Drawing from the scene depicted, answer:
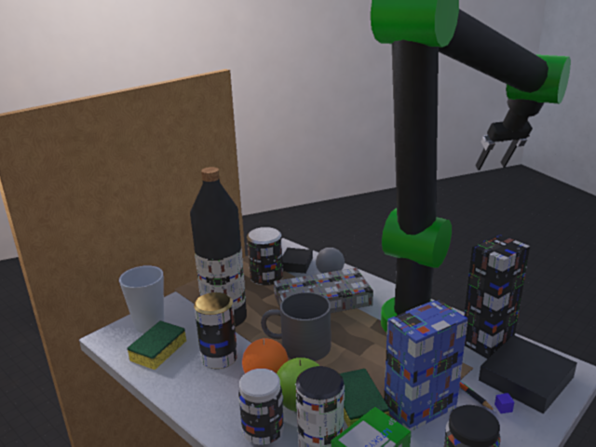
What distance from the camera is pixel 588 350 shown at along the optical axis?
221.5 cm

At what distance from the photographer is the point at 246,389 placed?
784 millimetres

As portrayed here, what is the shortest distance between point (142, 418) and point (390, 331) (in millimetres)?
934

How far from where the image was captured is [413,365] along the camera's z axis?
775 millimetres

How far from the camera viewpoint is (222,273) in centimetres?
101.9

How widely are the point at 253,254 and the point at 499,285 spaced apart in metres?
0.505

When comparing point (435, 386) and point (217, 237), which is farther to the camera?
point (217, 237)

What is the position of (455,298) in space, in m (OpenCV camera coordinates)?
(0.730, 0.347, 2.575)

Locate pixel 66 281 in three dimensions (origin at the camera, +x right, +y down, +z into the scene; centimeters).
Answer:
(-50.0, 12.6, 119.4)

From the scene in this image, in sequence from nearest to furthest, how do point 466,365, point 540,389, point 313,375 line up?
1. point 313,375
2. point 540,389
3. point 466,365

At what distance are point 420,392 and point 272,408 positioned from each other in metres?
0.215

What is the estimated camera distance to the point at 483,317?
954 millimetres

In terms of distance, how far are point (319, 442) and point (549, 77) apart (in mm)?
760

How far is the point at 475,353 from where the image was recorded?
99.1cm

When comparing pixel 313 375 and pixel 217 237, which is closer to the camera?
pixel 313 375

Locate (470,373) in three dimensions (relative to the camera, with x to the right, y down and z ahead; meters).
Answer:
(0.292, 0.255, 0.943)

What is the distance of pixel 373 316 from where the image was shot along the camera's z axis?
1102 mm

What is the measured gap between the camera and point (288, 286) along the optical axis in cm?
113.6

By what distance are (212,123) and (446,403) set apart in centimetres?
85.5

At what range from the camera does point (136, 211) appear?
4.185 ft

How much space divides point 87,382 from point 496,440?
969 millimetres

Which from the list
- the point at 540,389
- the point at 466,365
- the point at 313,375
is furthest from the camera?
the point at 466,365
